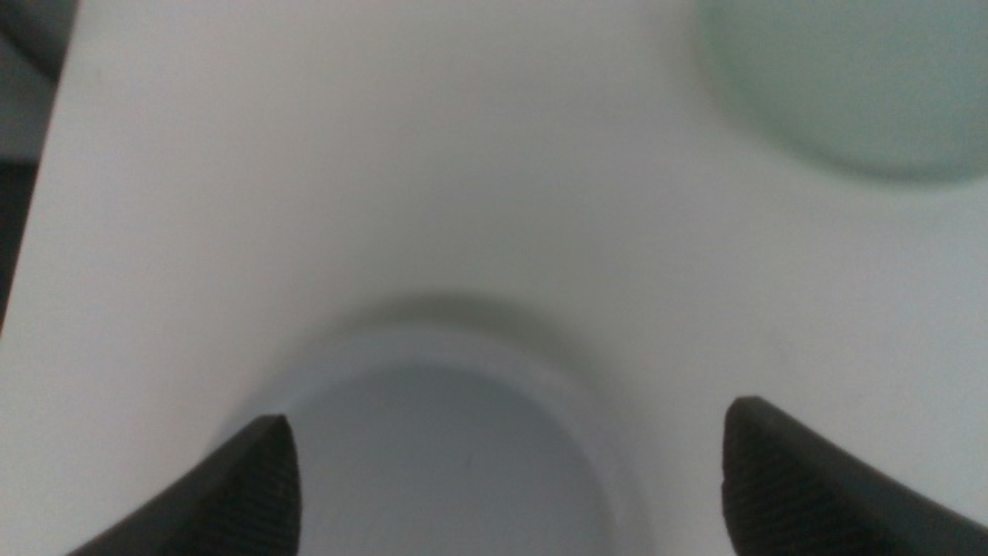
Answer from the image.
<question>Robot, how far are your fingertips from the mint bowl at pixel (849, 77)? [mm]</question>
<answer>~328 millimetres</answer>
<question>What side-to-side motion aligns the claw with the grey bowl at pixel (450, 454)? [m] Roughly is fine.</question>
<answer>Left 0.02 metres</answer>
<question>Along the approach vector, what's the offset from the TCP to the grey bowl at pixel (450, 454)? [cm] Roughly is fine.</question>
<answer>~15 centimetres</answer>
